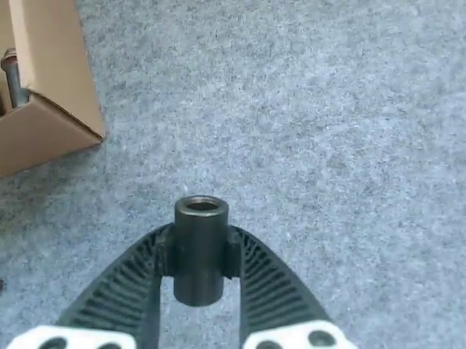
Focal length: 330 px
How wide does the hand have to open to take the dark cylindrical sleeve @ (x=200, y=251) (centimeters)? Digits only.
1.9
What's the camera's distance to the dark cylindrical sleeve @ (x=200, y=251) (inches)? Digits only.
4.5
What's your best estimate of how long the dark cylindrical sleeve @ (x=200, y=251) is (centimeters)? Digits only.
4.0
